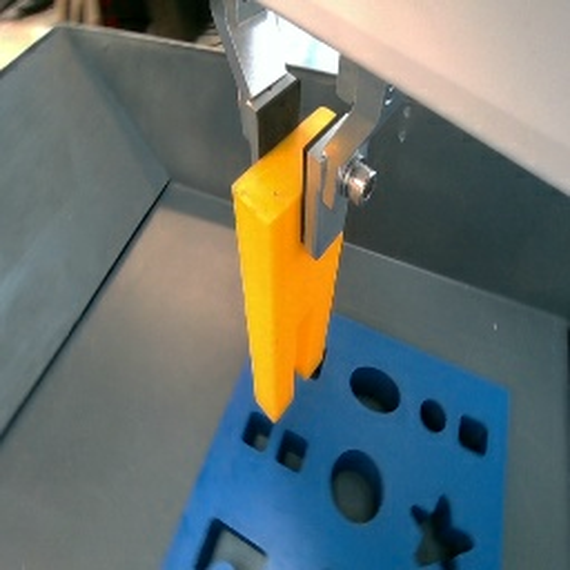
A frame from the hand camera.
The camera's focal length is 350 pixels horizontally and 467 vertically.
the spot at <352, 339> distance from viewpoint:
33.8 centimetres
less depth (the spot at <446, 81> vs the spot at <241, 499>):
The spot at <446, 81>
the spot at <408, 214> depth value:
40.9 centimetres
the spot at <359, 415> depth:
30.5 centimetres
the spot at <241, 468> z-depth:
29.1 centimetres
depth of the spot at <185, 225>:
49.1 centimetres
